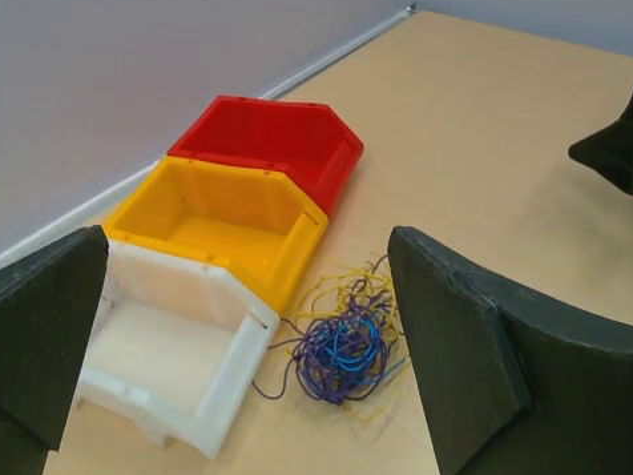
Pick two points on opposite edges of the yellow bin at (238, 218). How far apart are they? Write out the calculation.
Real span ≈ 18.2 cm
Edge pixels: (144, 182), (310, 256)
Span in the image = √((310 − 144)² + (256 − 182)²) = 182 px
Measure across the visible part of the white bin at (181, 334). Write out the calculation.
Real span ≈ 13.7 cm
Edge pixels: (153, 440), (199, 263)
Span in the image = √((199 − 153)² + (440 − 263)²) = 183 px
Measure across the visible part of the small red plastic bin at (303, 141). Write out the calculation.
Real span ≈ 18.1 cm
Edge pixels: (204, 114), (352, 169)
Span in the image = √((352 − 204)² + (169 − 114)²) = 158 px
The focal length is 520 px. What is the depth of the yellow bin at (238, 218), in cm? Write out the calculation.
Distance = focal length × real span ÷ span in the image = 520 × 18.2 ÷ 182 = 52.0 cm
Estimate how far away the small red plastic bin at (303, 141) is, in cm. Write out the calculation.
Distance = focal length × real span ÷ span in the image = 520 × 18.1 ÷ 158 = 59.6 cm
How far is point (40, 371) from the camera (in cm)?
10.7
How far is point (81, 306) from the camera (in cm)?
12.9
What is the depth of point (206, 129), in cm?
60.2
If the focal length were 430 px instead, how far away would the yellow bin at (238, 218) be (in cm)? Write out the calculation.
Distance = focal length × real span ÷ span in the image = 430 × 18.2 ÷ 182 = 43.0 cm
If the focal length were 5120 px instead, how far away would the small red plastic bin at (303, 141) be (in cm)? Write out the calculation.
Distance = focal length × real span ÷ span in the image = 5120 × 18.1 ÷ 158 = 586.5 cm
